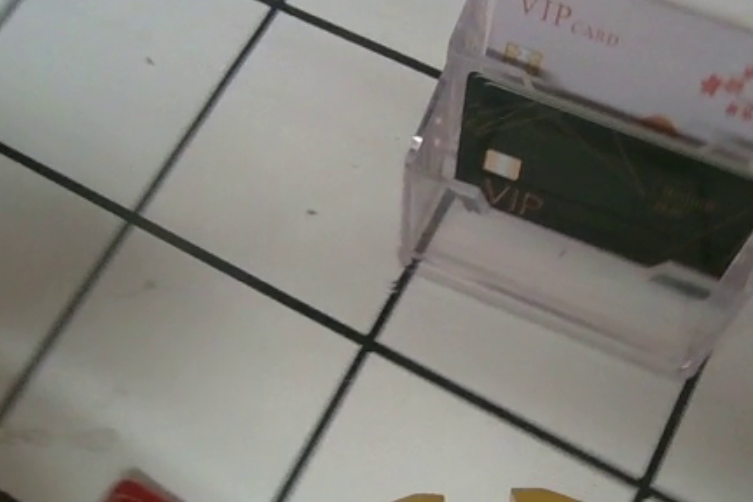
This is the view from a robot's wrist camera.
If the dark credit card seen at [551, 167] were nudged slightly leftward in the image, would it get farther sideways from the white card seen at [694, 76]?
yes
Consider two statements: the white card seen at [694, 76] is to the right of the dark credit card seen at [551, 167], and the white card seen at [694, 76] is to the left of the dark credit card seen at [551, 167]. Which statement fails, the first claim or the second claim?
the second claim
Rejecting the object shown lower in the frame, which of the white card seen at [694, 76] or the dark credit card seen at [551, 167] would be chosen?
the white card
